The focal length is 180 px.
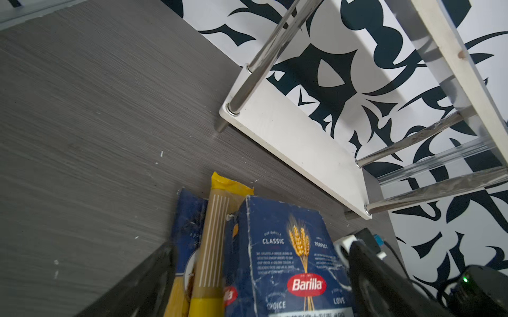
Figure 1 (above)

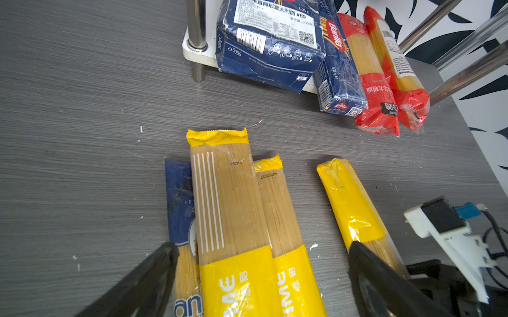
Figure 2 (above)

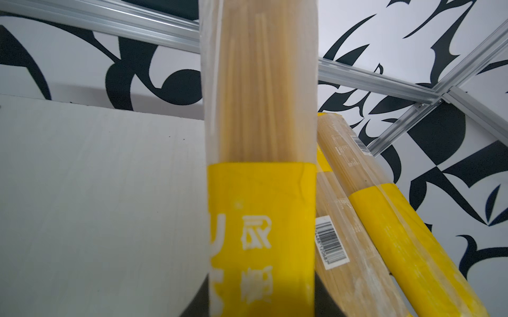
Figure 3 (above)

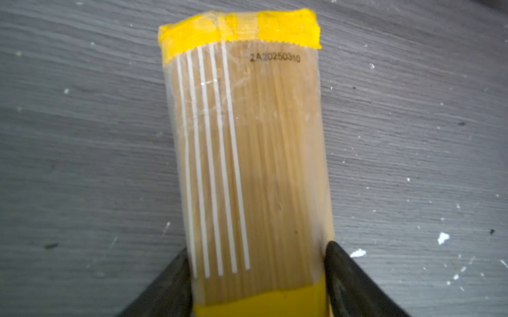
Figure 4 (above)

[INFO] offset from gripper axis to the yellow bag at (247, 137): Left: 0.5cm and up: 5.6cm
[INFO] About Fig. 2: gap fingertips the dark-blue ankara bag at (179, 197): 16.2cm
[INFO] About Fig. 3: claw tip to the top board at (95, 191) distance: 15.2cm
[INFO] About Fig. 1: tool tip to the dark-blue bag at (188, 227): 18.6cm
